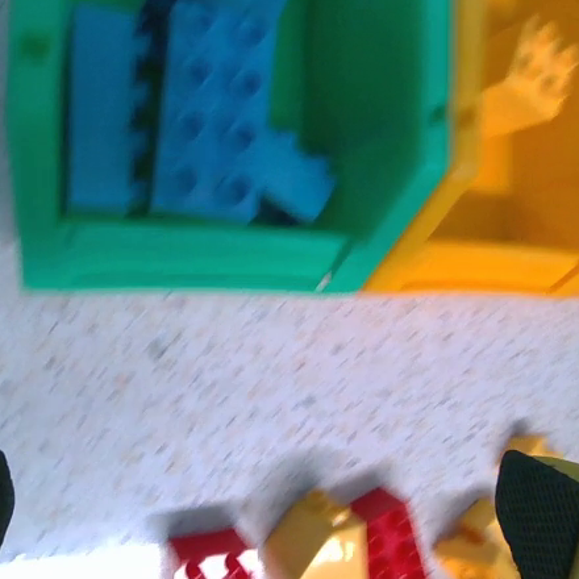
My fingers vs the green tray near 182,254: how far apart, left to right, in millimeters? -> Left by 24mm
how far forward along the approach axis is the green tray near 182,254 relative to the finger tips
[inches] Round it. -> 3in
